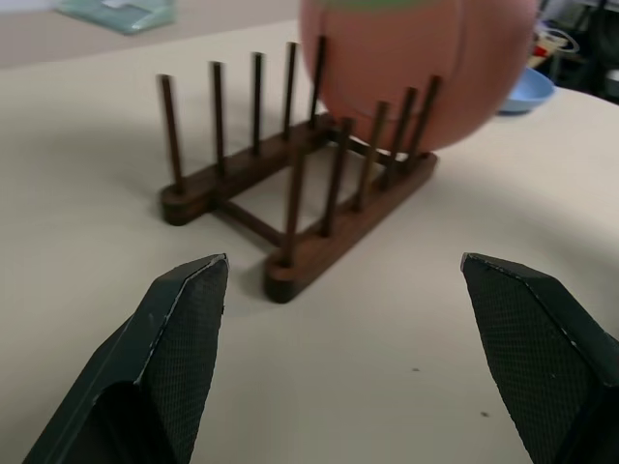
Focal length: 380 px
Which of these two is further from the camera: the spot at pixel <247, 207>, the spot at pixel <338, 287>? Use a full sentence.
Of the spot at pixel <247, 207> and the spot at pixel <338, 287>, the more distant from the viewpoint is the spot at pixel <247, 207>.

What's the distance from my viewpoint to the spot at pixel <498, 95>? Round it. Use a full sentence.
The estimated depth of the spot at pixel <498, 95> from the camera is 11 in.

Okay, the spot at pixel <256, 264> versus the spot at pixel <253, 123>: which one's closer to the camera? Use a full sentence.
Of the two, the spot at pixel <256, 264> and the spot at pixel <253, 123>, the one nearest the camera is the spot at pixel <256, 264>.

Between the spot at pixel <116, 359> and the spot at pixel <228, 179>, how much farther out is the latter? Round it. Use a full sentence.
In this image, the spot at pixel <228, 179> is behind the spot at pixel <116, 359> by roughly 9 in.

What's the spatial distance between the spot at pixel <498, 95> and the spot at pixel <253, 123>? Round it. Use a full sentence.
The estimated distance from the spot at pixel <253, 123> to the spot at pixel <498, 95> is 7 in.

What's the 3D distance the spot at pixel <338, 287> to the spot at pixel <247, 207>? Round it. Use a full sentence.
distance from the spot at pixel <338, 287> to the spot at pixel <247, 207> is roughly 4 in

